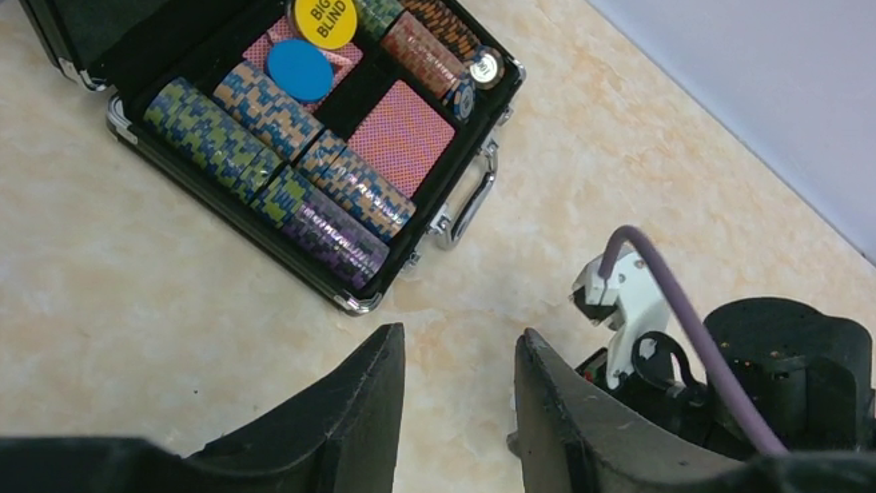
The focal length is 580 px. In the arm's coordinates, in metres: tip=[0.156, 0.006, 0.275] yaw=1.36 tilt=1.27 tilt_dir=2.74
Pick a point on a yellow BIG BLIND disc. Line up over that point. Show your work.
Yellow BIG BLIND disc: at (322, 6)
Going straight down, the gripper lands at: (233, 420)
Gap right in the picture ≈ 0.016 m
Gap up in the picture ≈ 0.307 m
Picture right, in the arm's axes = (cos(yaw), sin(yaw)) = (cos(1.36), sin(1.36)) = (0.209, 0.978)
Picture up, in the arm's axes = (-sin(yaw), cos(yaw)) = (-0.978, 0.209)
Move = gap right · picture right + gap up · picture up = 0.016 · (0.209, 0.978) + 0.307 · (-0.978, 0.209) = (-0.297, 0.080) m
Target = tip + move = (0.156, 0.006) + (-0.297, 0.080) = (-0.141, 0.086) m
Distance to move = √((-0.297)² + 0.080²) = 0.308 m
Already lined up (within 0.02 m)? 0.308 ≥ 0.02, so no
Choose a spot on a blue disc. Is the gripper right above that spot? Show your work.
Blue disc: at (298, 67)
Going straight down, the gripper lands at: (233, 420)
Gap right in the picture ≈ 0.007 m
Gap up in the picture ≈ 0.254 m
Picture right, in the arm's axes = (cos(yaw), sin(yaw)) = (cos(1.36), sin(1.36)) = (0.209, 0.978)
Picture up, in the arm's axes = (-sin(yaw), cos(yaw)) = (-0.978, 0.209)
Move = gap right · picture right + gap up · picture up = 0.007 · (0.209, 0.978) + 0.254 · (-0.978, 0.209) = (-0.247, 0.060) m
Target = tip + move = (0.156, 0.006) + (-0.247, 0.060) = (-0.091, 0.066) m
Distance to move = √((-0.247)² + 0.060²) = 0.254 m
Lined up (within 0.02 m)? 0.254 ≥ 0.02, so no
